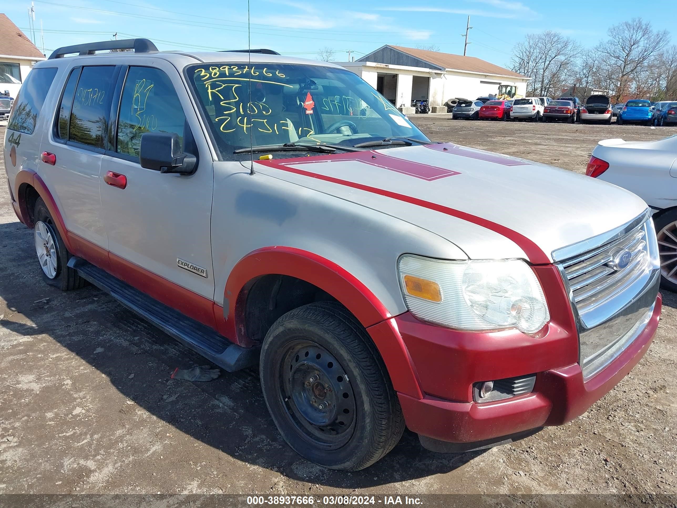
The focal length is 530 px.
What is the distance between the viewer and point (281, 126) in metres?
3.13

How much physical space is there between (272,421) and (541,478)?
4.70 feet

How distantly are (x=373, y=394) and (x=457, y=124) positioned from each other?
31370mm

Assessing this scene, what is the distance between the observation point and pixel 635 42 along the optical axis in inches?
2876

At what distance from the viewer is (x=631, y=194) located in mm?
2877

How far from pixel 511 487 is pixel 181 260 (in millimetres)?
2119

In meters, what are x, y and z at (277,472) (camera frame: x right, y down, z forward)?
(-0.30, 1.07, 2.57)

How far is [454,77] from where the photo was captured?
52.6m

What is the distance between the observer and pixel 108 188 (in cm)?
356

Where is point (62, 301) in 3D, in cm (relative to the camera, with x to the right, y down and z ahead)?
(-246, 42, 468)

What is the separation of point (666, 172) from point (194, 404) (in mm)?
4329

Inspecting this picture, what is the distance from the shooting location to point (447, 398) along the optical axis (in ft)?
6.57

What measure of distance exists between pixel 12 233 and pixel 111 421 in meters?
5.07

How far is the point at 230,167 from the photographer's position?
274 centimetres

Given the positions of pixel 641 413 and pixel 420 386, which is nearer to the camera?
pixel 420 386

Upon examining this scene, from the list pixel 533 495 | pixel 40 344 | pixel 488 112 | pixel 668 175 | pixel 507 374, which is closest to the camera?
pixel 507 374

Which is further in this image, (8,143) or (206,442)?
(8,143)

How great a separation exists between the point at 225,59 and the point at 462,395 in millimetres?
2505

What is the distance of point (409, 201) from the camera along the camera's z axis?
2266 mm

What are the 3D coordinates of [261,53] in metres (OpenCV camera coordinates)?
(-0.55, -1.42, 3.74)

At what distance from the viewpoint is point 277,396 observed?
8.87ft

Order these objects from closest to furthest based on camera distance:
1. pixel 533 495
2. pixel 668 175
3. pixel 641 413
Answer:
pixel 533 495 → pixel 641 413 → pixel 668 175
